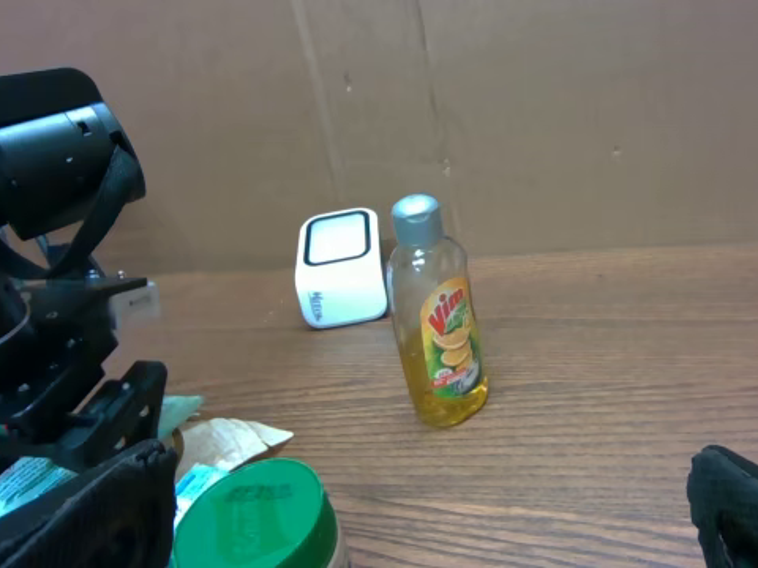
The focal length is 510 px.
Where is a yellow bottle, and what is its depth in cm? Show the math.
Pixel: (427, 269)
Edges: (413, 196), (453, 425)
Apparent size = √((453 − 413)² + (425 − 196)²) = 232 px
True size ≈ 16.5 cm
Depth = focal length × true size ÷ apparent size = 510 × 16.5 ÷ 232 = 36.3 cm
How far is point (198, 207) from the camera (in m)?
0.718
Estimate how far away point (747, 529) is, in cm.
8.0
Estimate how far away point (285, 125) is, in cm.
62.9
